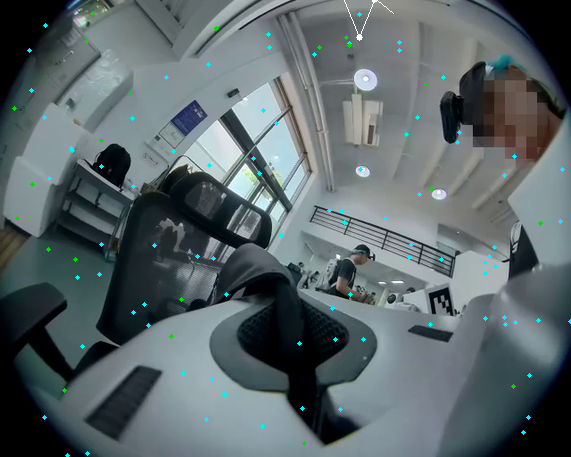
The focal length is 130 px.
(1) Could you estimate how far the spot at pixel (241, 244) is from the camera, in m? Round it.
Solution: 0.5 m
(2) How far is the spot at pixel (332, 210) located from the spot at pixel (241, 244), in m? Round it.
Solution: 5.7 m
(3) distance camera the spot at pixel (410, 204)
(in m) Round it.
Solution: 4.4 m
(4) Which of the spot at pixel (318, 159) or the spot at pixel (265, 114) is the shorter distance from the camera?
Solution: the spot at pixel (265, 114)
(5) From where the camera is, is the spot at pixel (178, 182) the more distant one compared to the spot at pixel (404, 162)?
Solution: no
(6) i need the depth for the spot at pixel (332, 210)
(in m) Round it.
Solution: 5.7 m
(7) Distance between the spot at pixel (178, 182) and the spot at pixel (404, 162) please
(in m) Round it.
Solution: 6.0 m
